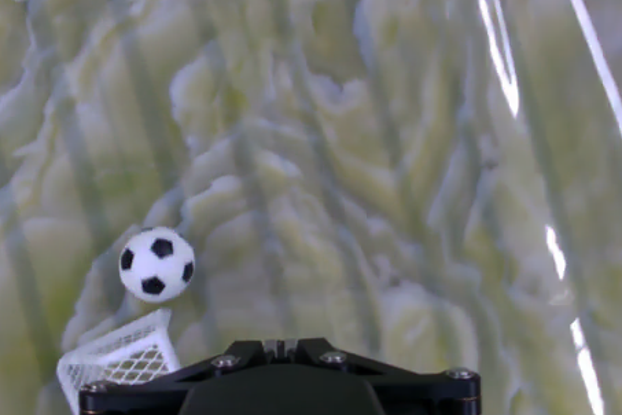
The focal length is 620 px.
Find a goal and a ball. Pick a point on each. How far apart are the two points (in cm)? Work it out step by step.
Goal: pixel (128, 356), depth ≈ 26.0 cm
Ball: pixel (158, 267), depth ≈ 28.7 cm
Difference across the image ≈ 3.5 cm
Depth difference = 28.7 − 26.0 = 2.7 cm
Distance = √(difference across the image² + depth difference²) = √(3.5² + 2.7²) = 4.4 cm
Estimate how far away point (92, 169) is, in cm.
31.6
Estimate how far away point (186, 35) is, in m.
0.323
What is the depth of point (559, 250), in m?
0.341
